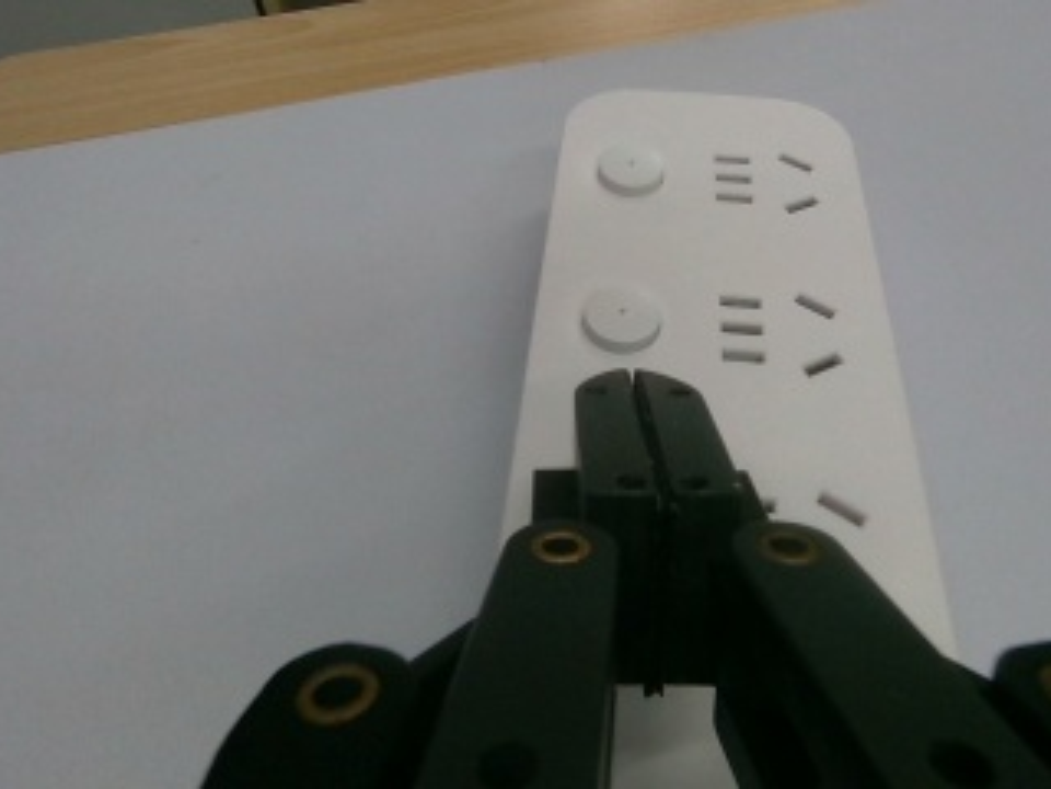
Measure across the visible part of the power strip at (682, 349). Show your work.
Actual span ≈ 6.7 cm
Edges: (533, 326), (896, 382)
Span in the image = sqrt((896 - 533)^2 + (382 - 326)^2) = 367 px
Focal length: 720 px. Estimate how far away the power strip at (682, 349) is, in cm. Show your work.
Depth = focal length * actual span / span in the image = 720 * 6.7 / 367 = 13.1 cm
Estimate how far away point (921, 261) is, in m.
0.19
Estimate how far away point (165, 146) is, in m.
0.21
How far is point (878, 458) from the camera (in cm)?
11.9
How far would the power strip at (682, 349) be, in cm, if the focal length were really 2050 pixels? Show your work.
Depth = focal length * actual span / span in the image = 2050 * 6.7 / 367 = 37.4 cm
